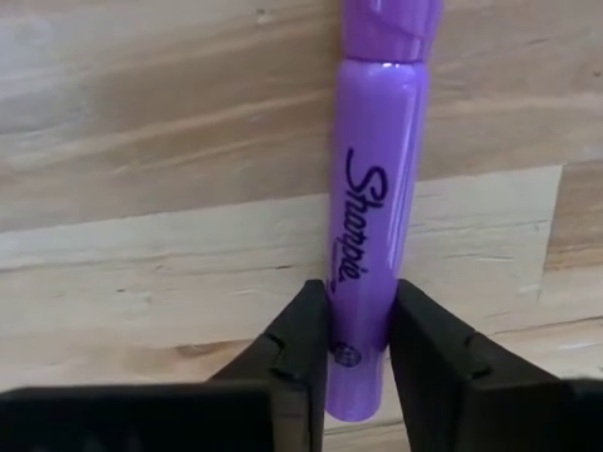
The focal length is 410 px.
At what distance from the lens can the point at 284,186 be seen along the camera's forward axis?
93mm

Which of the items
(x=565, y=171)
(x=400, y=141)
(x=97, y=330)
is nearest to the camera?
(x=400, y=141)

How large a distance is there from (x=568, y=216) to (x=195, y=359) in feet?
0.355

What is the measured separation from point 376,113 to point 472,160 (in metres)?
0.034

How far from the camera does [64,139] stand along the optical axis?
0.088 meters

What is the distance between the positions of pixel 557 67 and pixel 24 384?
0.166m

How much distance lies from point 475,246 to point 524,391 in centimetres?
6.2

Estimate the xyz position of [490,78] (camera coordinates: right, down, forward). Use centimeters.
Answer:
(3.8, -3.0, 8.0)

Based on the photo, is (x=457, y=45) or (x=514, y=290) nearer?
(x=457, y=45)

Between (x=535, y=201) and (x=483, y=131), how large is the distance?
0.024 metres

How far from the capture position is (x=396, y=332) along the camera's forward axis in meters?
0.088

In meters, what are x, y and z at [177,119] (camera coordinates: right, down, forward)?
(-0.025, -0.022, 0.086)

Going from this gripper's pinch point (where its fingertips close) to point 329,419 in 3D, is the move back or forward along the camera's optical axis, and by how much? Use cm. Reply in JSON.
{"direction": "forward", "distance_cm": 2.8}

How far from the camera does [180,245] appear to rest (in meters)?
0.101

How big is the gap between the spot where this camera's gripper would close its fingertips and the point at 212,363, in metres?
0.050

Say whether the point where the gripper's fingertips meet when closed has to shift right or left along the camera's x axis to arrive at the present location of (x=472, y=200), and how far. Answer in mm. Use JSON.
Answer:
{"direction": "right", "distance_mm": 24}

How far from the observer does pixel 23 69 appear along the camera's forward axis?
0.081 metres

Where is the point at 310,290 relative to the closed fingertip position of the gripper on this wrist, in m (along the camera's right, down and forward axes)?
(-0.014, -0.003, -0.011)

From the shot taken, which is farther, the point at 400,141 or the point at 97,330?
the point at 97,330

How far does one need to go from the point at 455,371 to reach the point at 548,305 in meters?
0.068

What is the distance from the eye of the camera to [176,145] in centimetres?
8.9

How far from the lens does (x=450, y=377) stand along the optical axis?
0.200 ft

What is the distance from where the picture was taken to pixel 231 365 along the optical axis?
0.064 m

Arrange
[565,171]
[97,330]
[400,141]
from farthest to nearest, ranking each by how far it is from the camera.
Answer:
[97,330]
[565,171]
[400,141]

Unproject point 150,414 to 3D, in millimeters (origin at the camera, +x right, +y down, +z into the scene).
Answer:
(-13, 17, 37)

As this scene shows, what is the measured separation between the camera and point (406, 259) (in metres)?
0.103

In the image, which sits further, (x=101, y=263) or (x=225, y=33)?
(x=101, y=263)
